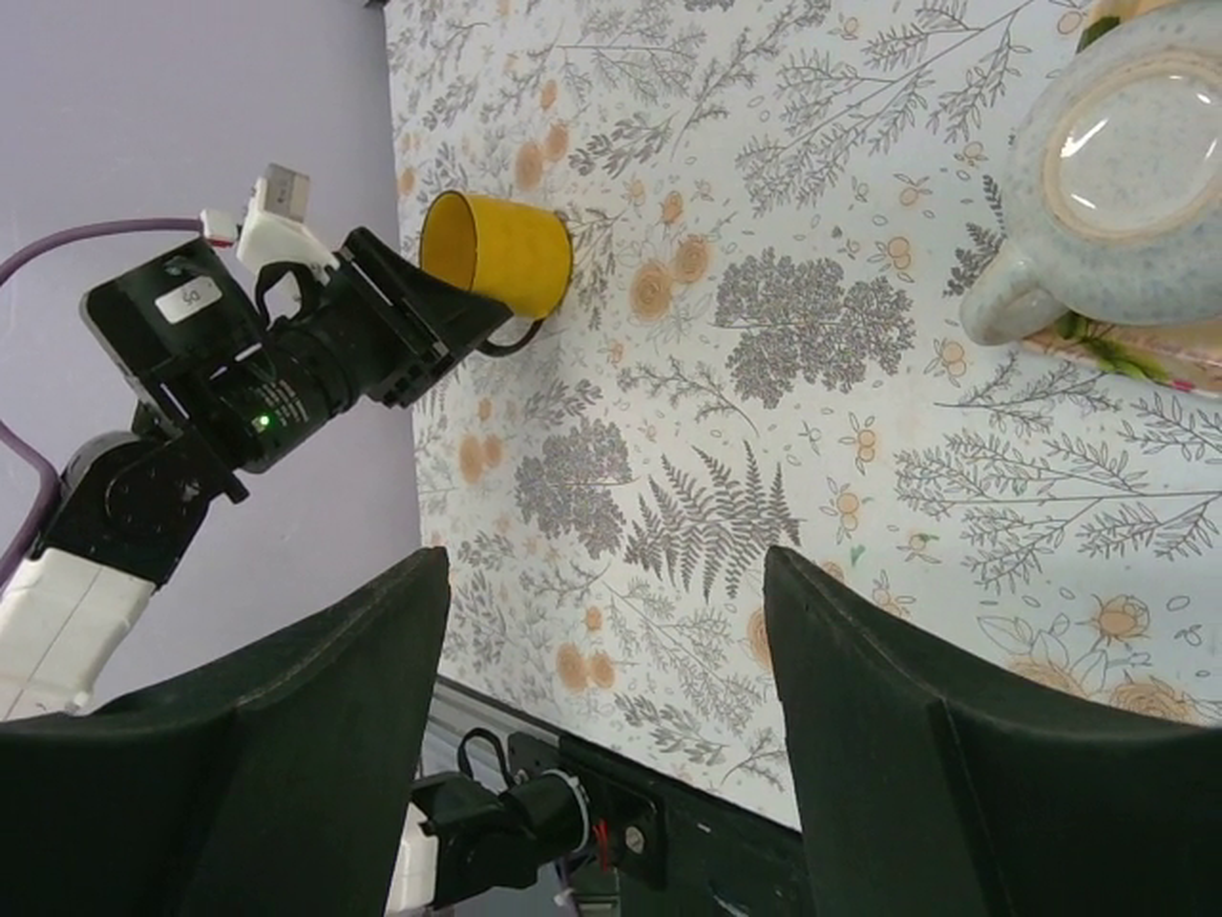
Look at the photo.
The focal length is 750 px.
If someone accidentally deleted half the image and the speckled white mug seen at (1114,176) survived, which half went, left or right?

left

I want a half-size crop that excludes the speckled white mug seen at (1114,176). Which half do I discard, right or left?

right

